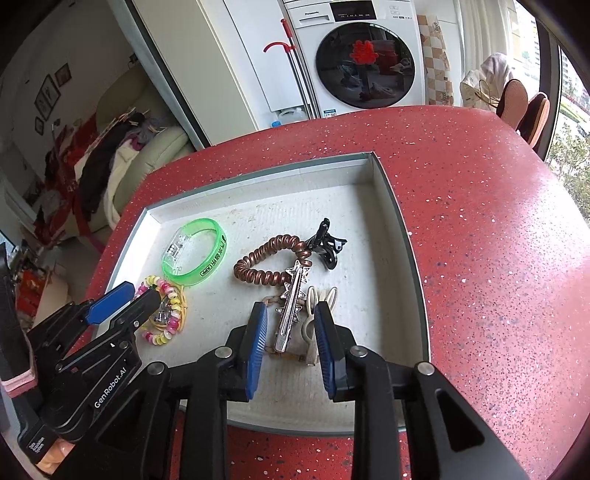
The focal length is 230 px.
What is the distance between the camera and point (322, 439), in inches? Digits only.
4.1
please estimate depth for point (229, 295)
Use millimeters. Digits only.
181
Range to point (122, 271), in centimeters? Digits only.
21.8
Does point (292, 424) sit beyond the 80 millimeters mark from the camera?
yes
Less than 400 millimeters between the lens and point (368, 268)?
yes
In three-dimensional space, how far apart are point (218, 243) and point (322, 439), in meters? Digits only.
0.177
